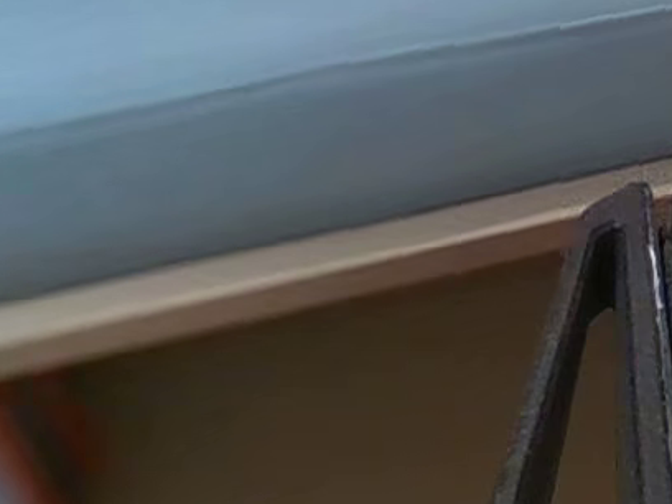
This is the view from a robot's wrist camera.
Input: Looking at this photo, what's the depth of the point at x=394, y=397?
(A) 878 millimeters
(B) 537 millimeters
Output: (A) 878 millimeters
Input: From the camera, how far is the point at x=279, y=0?
(A) 471 millimeters
(B) 287 millimeters
(C) 773 millimeters
Output: (A) 471 millimeters
Input: From the camera's viewpoint, is the point at x=144, y=407 closer in than the point at x=48, y=91?
(A) Yes
(B) No
Output: (B) No
Input: Depth of the point at x=206, y=165 from the viewer?
(A) 777 millimeters
(B) 465 millimeters
(C) 278 millimeters
Output: (B) 465 millimeters
Input: What depth would a depth sensor at the camera report for the point at x=577, y=0?
(A) 1089 millimeters
(B) 707 millimeters
(C) 459 millimeters
(D) 298 millimeters
Output: (C) 459 millimeters
Input: So how far away from us is the point at x=262, y=452 in this picture?
(A) 858 millimeters
(B) 403 millimeters
Output: (A) 858 millimeters
Input: The point at x=394, y=397 is how far from the point at x=144, y=407?
(A) 95 millimeters
(B) 202 millimeters
Output: (B) 202 millimeters
